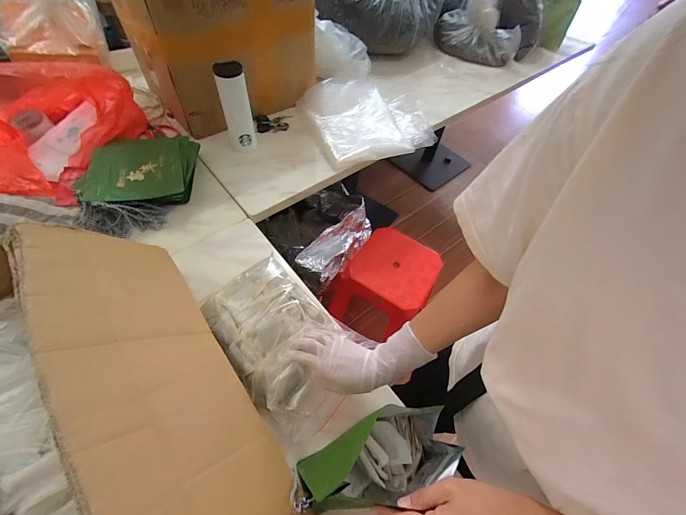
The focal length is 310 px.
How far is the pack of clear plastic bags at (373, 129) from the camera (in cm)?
96.3
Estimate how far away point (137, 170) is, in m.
0.72
